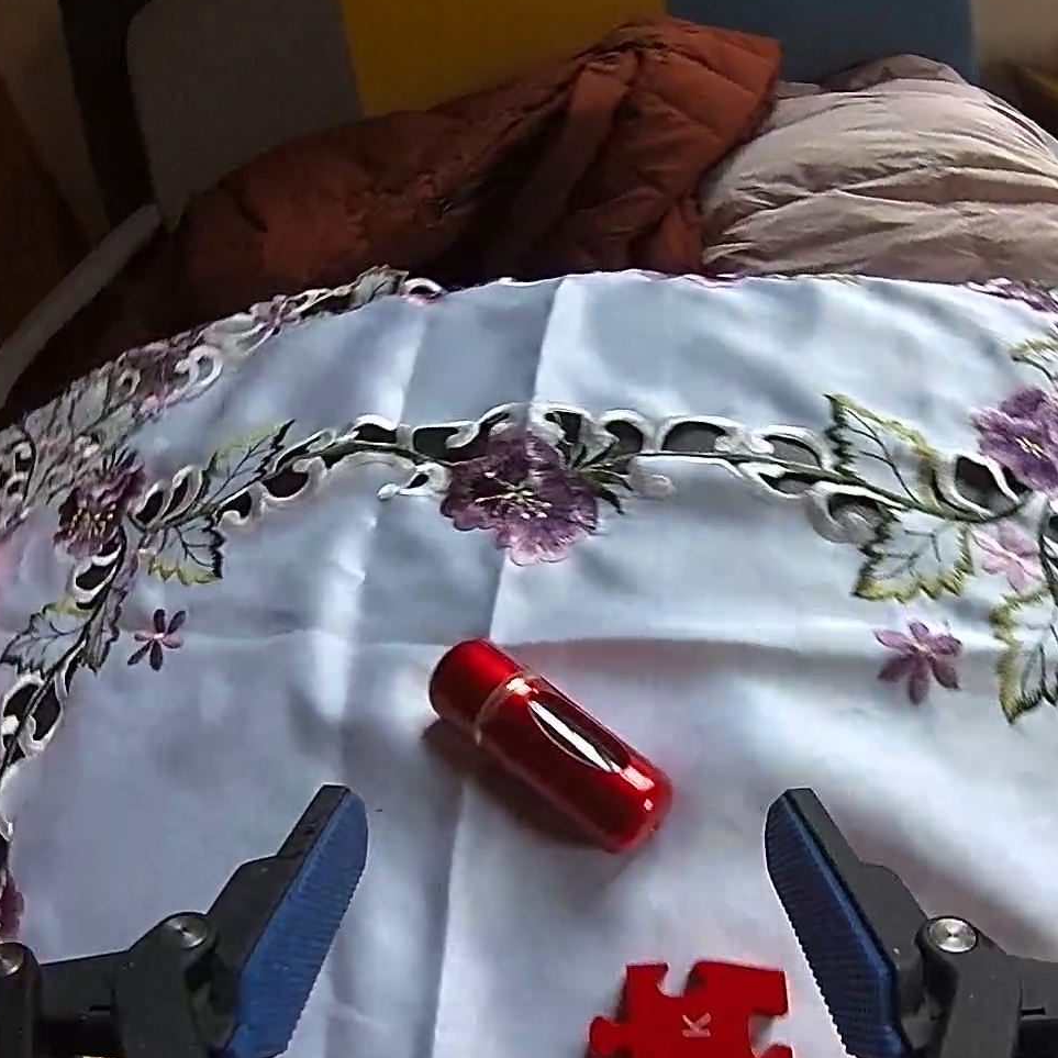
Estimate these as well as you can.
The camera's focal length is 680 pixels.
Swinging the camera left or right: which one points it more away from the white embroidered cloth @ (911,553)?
left
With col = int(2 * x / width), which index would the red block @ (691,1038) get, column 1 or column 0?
column 1
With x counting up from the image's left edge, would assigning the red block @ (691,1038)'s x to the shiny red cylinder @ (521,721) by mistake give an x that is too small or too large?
too large
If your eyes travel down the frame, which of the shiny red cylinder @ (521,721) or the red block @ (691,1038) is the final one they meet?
the red block
